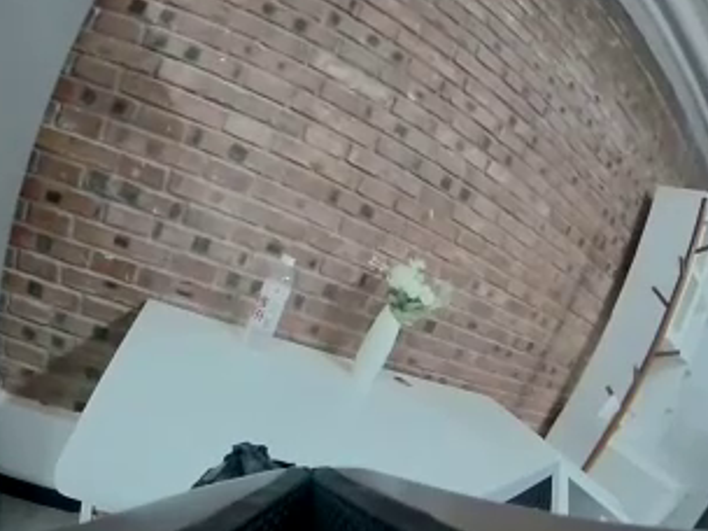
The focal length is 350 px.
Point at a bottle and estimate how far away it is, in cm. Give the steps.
Pixel: (278, 289)
Edge pixels: (257, 339), (289, 256)
Span in pixels = sqrt((289 - 257)**2 + (339 - 256)**2) = 89 px
Physical span ~ 19.7 cm
Distance from the camera = focal length * physical span / span in pixels = 350 * 19.7 / 89 = 77.5 cm
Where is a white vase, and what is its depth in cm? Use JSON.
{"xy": [380, 338], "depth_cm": 84.4}
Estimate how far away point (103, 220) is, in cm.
72.2
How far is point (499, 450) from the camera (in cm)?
77.7
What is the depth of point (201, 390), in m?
0.54
